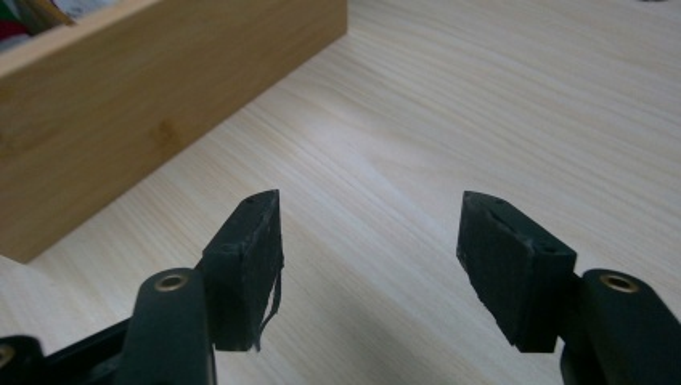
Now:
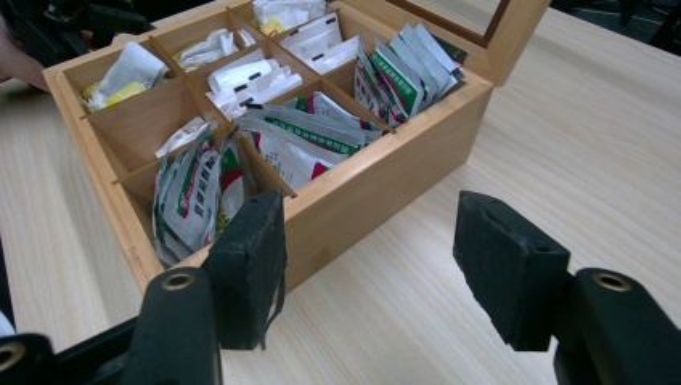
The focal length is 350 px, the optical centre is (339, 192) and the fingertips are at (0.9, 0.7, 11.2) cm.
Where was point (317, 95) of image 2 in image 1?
out of view
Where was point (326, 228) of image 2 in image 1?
[150, 86]
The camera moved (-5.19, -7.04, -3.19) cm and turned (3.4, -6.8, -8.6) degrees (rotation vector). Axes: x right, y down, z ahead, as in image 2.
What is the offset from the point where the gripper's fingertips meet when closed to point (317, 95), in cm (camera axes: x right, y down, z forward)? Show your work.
Match in image 1: out of view, so can't triangulate
Depth ~ 22.6 cm
Right of the camera = (x - centre x) * depth / focal length = (317 - 339) * 22.6 / 350 = -1.4 cm
Down from the camera = (y - centre y) * depth / focal length = (95 - 192) * 22.6 / 350 = -6.3 cm
From the fingertips = (right, down, depth) - fingertips = (-1.4, -6.3, 22.6) - (0.9, 0.7, 11.2) = (-2.3, -7.0, 11.4) cm
Between the fingers? no
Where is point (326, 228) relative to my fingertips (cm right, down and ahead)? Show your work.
Match in image 1: (150, 86)
Lens distortion: small
With the camera's turn undone = (150, 86) rotated by (-3.4, 6.8, 8.6) degrees = (218, 91)
Shift in y = 91 - 228 = -137 px
Pixels from centre = 91 - 192 = -101 px
Depth = (focal length * move down - pixels from centre * move ahead) / shift = (350 * (-7.04) - (-101) * (-3.19)) / (-137) = (-2464 - 322.19) / (-137) = -2786.19 / (-137) = 20.3 cm
Right of the camera = (x - centre x) * depth / focal length = (326 - 339) * 20.3 / 350 = -0.8 cm
Down from the camera = (y - centre y) * depth / focal length = (228 - 192) * 20.3 / 350 = 2.1 cm
From the fingertips = (right, down, depth) - fingertips = (-0.8, 2.1, 20.3) - (0.9, 0.7, 11.2) = (-1.7, 1.4, 9.1) cm
Between the fingers? no
